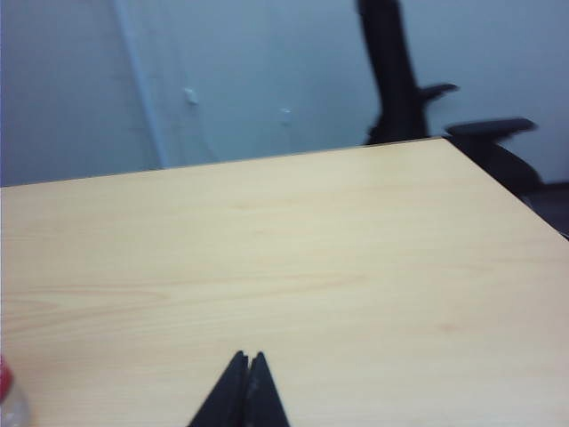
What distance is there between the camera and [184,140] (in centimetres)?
185.9

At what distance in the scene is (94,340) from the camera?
0.350 metres

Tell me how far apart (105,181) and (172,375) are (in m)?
0.497

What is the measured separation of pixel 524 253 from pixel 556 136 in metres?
1.827

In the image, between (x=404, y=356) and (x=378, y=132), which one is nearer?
(x=404, y=356)

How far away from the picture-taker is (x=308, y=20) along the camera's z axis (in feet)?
5.441

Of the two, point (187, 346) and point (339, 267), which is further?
point (339, 267)

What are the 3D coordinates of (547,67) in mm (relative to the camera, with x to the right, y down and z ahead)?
(1103, -621, 1735)

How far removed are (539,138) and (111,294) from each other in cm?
201.1

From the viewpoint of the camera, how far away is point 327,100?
5.823 ft

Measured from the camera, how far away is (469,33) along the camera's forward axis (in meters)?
1.673

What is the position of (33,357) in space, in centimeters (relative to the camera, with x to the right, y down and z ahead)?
(-21.5, 12.1, 34.0)

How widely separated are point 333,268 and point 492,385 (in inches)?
6.76

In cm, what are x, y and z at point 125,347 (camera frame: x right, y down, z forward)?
(-13.6, 11.2, 33.8)

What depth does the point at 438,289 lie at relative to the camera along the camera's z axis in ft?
1.170

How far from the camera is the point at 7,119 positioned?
71.35 inches

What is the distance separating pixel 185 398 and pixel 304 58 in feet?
5.352

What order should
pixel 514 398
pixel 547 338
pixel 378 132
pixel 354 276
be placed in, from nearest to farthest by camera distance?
pixel 514 398, pixel 547 338, pixel 354 276, pixel 378 132

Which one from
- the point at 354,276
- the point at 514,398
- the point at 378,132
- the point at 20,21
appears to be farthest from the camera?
the point at 20,21

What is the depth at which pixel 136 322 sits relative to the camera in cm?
36.4

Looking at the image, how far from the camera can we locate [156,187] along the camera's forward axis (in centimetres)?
65.2

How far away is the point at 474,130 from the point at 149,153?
1.391 m

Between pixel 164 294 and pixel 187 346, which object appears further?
pixel 164 294
